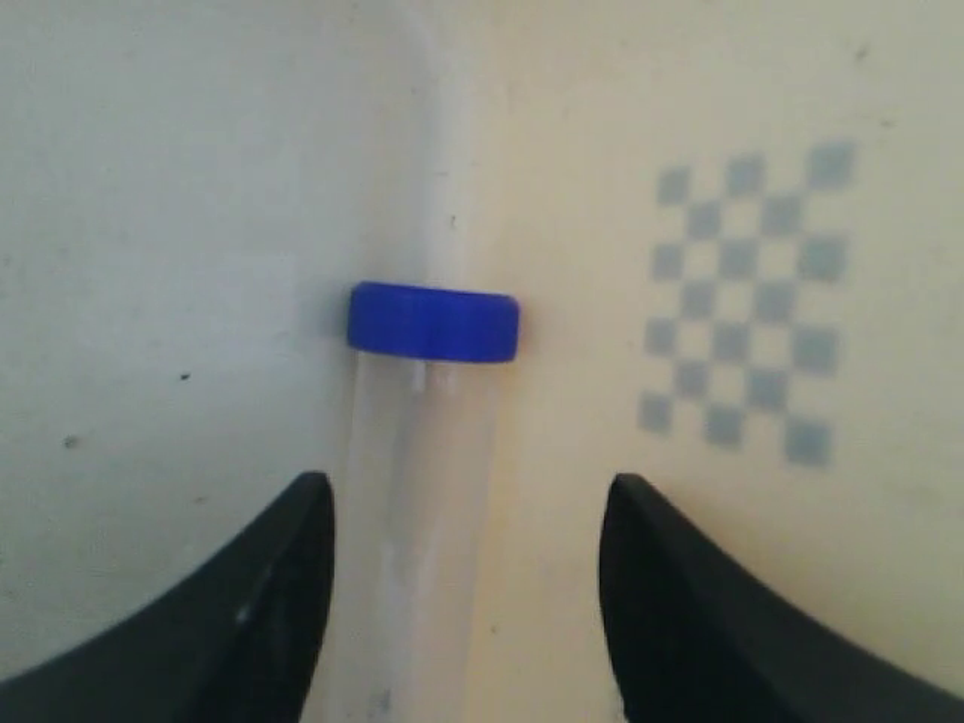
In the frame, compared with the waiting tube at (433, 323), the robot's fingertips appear lower.
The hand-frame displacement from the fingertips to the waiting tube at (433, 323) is 0.3in to the left, 1.1in up and 0.8in forward.
